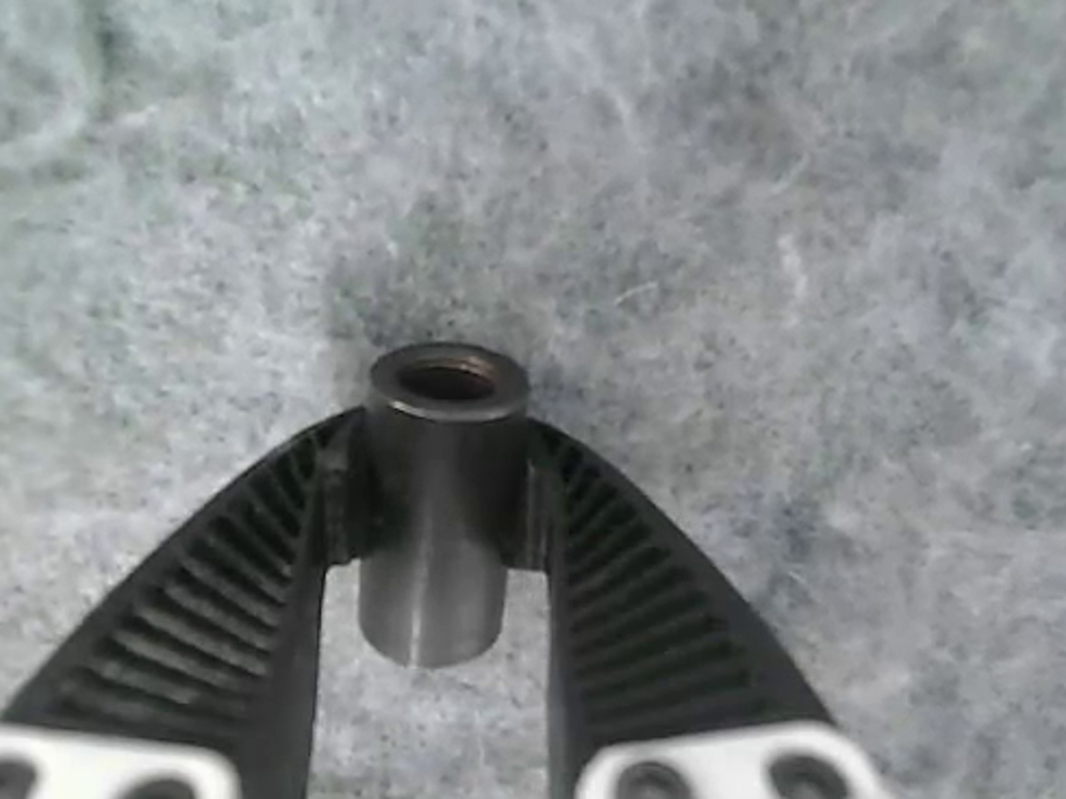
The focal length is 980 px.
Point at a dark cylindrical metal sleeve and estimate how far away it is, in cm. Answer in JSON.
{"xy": [446, 407], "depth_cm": 10.5}
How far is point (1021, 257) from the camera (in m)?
0.114
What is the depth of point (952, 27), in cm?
10.6
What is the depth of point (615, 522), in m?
0.105
